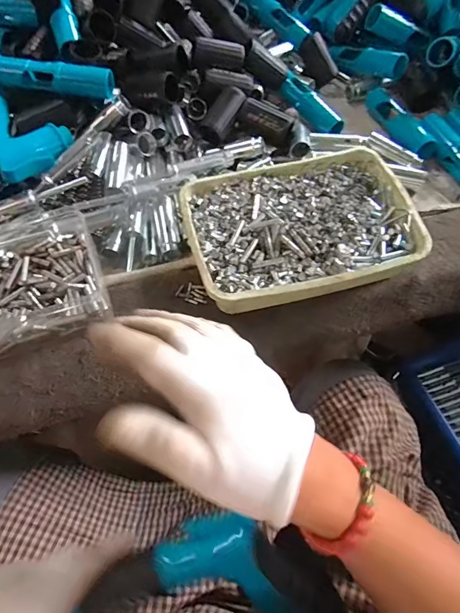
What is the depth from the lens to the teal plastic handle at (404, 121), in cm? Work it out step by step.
Edges: (366, 95), (436, 157)
Real span across the line of sight ≈ 12.0 cm
Span in the image = √((436 − 366)² + (157 − 95)²) = 94 px
Focal length ≈ 390 px
Distance = focal length × real span ÷ span in the image = 390 × 12.0 ÷ 94 = 49.8 cm
